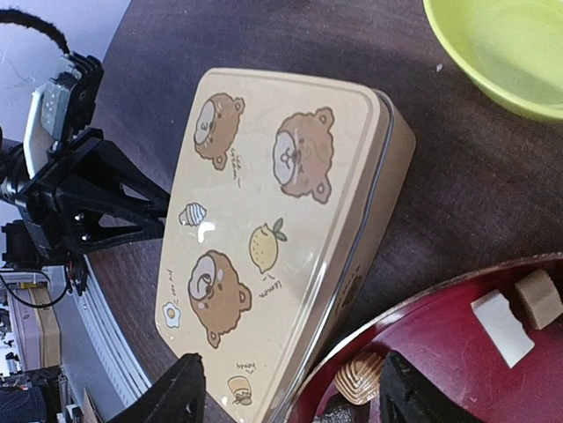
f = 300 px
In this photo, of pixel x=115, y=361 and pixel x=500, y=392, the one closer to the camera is pixel x=500, y=392.
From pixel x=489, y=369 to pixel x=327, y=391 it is ten centimetres.
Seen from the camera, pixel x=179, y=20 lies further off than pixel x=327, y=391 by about fourteen centimetres.
